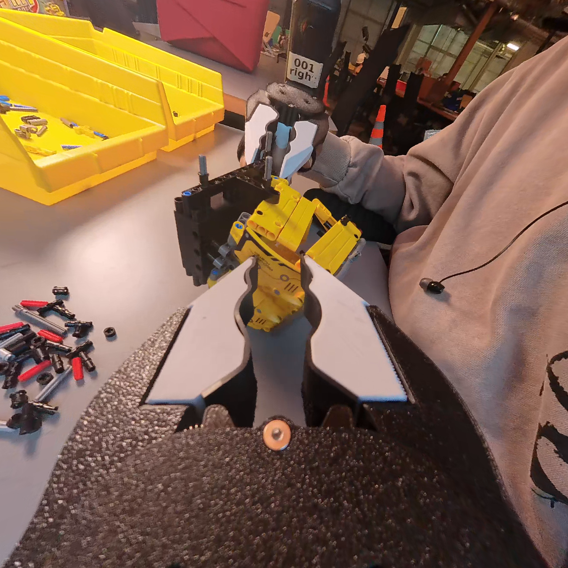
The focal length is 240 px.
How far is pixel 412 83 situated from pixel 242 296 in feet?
12.655

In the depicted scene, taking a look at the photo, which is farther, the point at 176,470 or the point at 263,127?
the point at 263,127

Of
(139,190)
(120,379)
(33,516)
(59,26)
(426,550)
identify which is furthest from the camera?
(59,26)

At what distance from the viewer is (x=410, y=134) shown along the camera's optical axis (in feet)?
10.126

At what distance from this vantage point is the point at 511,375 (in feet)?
0.601

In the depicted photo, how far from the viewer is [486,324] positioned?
202 mm

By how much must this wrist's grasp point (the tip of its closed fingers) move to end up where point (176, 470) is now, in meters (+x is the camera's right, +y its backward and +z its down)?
(-0.021, 0.106, 0.051)

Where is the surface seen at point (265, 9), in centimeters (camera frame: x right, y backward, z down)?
(-5.7, -73.3, -84.3)

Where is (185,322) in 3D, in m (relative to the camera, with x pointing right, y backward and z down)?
(-0.036, -0.088, 0.014)

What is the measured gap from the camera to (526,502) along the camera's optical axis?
16.6 centimetres

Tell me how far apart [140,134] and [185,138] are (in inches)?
5.72

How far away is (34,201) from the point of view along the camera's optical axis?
25.9 cm

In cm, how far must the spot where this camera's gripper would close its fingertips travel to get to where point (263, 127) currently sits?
17.4

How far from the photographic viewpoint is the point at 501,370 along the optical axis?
7.39 inches

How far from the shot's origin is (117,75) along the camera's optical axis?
332 mm

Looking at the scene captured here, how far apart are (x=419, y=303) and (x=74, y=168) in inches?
15.32

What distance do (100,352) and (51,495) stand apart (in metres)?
0.158

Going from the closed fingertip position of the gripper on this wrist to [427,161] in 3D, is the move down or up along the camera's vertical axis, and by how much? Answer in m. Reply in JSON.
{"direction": "up", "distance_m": 0.172}

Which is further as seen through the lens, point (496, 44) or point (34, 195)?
point (496, 44)

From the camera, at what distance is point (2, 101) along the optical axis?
36.5 cm

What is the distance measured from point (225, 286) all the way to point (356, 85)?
1462 mm

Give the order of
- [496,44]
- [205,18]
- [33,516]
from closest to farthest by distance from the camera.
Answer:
[33,516], [205,18], [496,44]

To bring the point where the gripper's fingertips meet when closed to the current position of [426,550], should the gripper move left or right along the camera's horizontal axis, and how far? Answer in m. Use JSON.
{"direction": "right", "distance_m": 0.023}

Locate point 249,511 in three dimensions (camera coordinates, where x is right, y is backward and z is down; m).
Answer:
(-0.006, -0.042, 0.040)

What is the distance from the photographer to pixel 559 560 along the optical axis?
151 millimetres

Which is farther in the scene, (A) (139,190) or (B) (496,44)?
(B) (496,44)

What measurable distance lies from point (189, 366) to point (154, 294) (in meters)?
0.179
